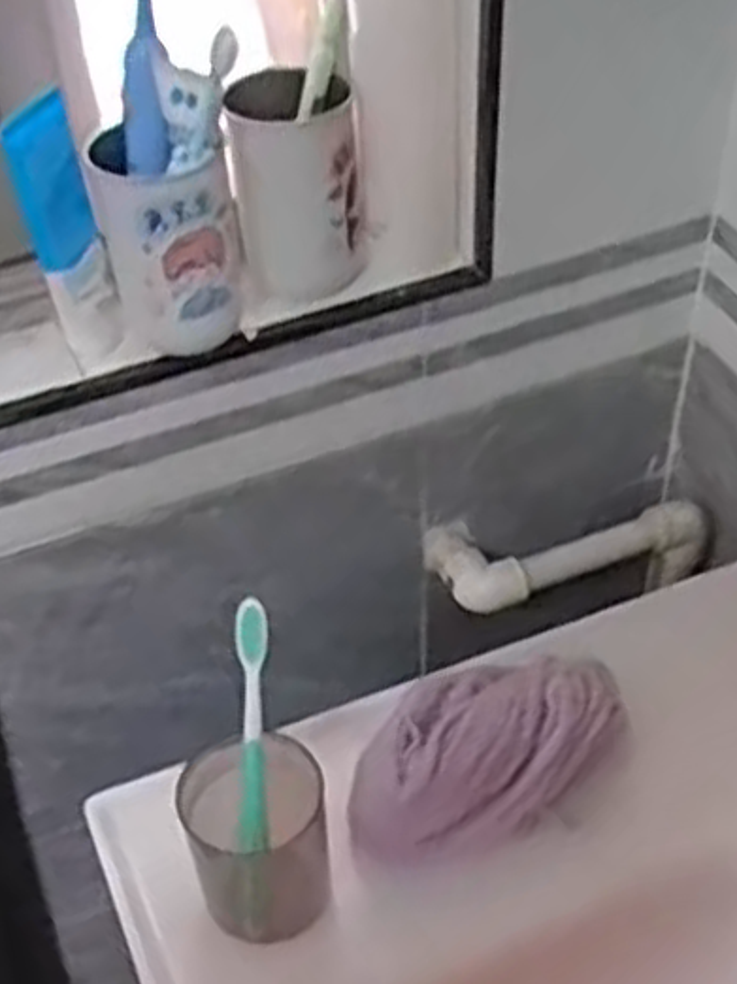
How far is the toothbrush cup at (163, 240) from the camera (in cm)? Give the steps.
Endpoints: (118, 125), (164, 354)
Physical span ≈ 14.5 cm
Span in pixels = √((164 - 118)² + (354 - 125)²) = 234 px
Focal length ≈ 1250 px
Distance = focal length × physical span / span in pixels = 1250 × 14.5 / 234 = 77.5 cm
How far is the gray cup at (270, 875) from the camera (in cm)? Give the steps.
Endpoints: (268, 732), (268, 943)
Physical span ≈ 11.4 cm
Span in pixels = 943 - 732 = 211 px
Distance = focal length × physical span / span in pixels = 1250 × 11.4 / 211 = 67.5 cm
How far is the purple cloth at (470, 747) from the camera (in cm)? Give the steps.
Endpoints: (353, 776), (622, 731)
Physical span ≈ 15.5 cm
Span in pixels = √((622 - 353)² + (776 - 731)²) = 273 px
Distance = focal length × physical span / span in pixels = 1250 × 15.5 / 273 = 71.0 cm
